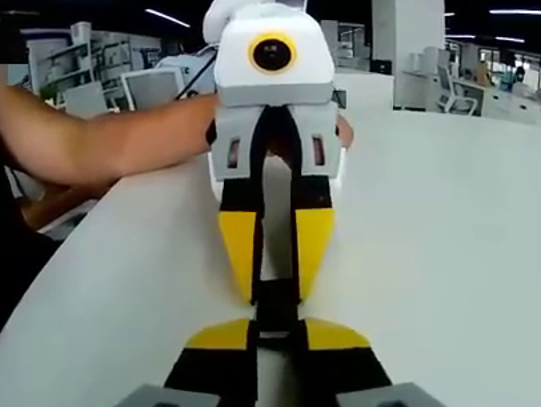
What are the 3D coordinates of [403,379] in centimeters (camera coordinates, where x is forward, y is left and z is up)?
(9.6, -5.8, -7.9)

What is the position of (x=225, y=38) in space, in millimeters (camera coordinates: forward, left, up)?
(145, 27, 98)

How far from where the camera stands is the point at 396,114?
56.9 centimetres

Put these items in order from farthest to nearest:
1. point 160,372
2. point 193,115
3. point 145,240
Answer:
point 193,115, point 145,240, point 160,372

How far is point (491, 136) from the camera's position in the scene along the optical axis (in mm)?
426

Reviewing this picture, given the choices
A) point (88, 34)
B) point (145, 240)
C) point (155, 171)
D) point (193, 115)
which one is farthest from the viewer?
point (88, 34)

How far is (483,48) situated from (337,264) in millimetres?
6124

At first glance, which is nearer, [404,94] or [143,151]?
[143,151]

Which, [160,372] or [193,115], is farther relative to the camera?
[193,115]

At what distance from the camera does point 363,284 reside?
152mm

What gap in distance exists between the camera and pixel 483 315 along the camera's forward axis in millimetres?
115

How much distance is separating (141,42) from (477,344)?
7078mm

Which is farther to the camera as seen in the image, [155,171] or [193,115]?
[155,171]

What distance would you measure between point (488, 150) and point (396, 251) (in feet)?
1.148

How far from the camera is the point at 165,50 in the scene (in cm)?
543.9

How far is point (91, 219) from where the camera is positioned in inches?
9.38

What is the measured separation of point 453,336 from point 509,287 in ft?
0.211

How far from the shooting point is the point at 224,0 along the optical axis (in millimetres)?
154

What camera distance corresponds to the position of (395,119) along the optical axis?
1.720ft

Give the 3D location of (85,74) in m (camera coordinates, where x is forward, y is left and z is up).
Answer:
(4.132, 3.600, 2.476)

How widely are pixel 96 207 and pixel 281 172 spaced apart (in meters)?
0.207

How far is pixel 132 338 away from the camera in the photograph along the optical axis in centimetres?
12.5

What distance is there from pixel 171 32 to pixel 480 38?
661.2 cm
